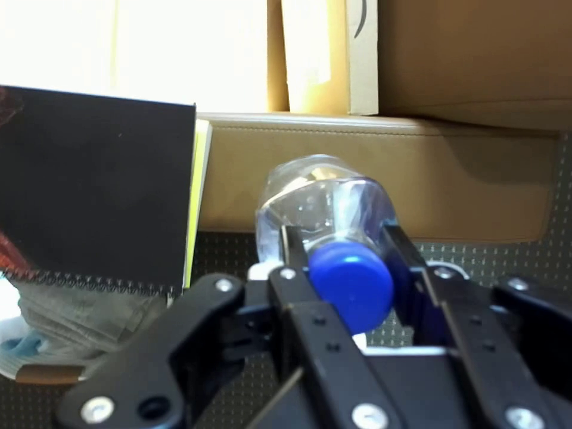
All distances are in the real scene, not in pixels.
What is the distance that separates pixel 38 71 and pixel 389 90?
46.9 centimetres

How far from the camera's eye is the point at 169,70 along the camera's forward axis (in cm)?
57.6

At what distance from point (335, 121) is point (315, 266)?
0.737ft

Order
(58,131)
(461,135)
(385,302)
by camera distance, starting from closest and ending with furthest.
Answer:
(385,302) → (58,131) → (461,135)

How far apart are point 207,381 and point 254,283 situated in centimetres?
3.0

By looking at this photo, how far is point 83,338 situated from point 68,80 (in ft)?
1.55

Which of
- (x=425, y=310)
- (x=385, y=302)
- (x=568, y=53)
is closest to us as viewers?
(x=425, y=310)

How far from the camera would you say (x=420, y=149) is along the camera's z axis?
0.35 m

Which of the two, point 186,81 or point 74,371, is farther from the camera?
point 74,371

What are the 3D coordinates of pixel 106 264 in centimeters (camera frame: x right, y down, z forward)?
(-14.0, 3.9, 33.3)

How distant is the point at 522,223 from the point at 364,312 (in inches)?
10.97

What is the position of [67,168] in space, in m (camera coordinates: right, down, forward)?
(-0.163, -0.034, 0.319)

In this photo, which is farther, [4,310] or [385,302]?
[4,310]

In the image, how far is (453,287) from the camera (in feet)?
0.43

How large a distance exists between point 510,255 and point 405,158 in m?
0.87

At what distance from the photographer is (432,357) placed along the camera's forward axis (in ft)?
0.32

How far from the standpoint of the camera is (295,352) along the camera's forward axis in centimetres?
8.9

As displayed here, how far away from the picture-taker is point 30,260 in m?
0.33

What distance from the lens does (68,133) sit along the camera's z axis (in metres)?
0.31

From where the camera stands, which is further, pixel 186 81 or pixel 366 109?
pixel 186 81

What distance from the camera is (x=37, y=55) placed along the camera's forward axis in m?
0.56

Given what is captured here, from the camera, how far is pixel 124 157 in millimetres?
319

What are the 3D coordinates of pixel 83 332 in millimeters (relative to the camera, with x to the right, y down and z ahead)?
(-369, 214, 779)
